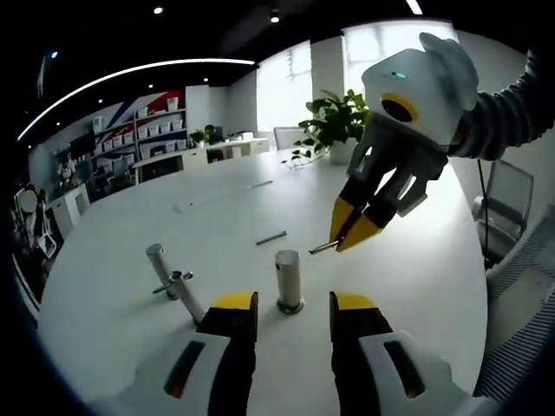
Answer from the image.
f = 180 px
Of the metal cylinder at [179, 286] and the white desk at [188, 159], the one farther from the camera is the white desk.
